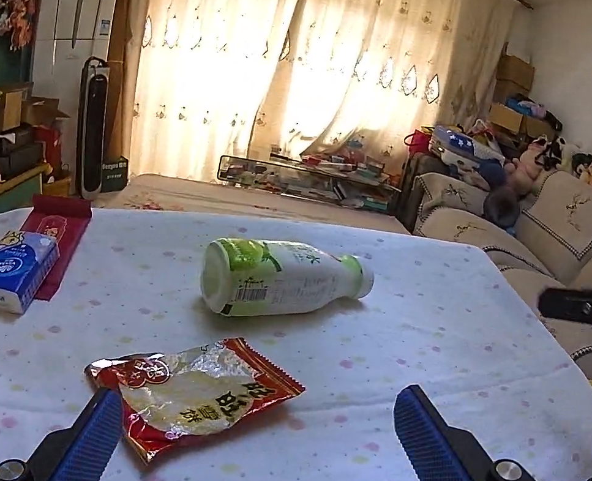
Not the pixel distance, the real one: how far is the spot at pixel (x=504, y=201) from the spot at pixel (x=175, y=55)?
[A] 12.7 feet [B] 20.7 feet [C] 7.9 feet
[C] 7.9 feet
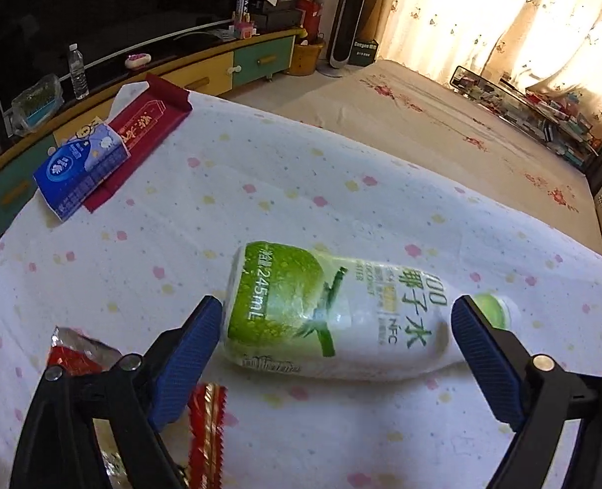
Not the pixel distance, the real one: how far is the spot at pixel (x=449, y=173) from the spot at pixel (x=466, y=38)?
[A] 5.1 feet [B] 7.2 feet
[A] 5.1 feet
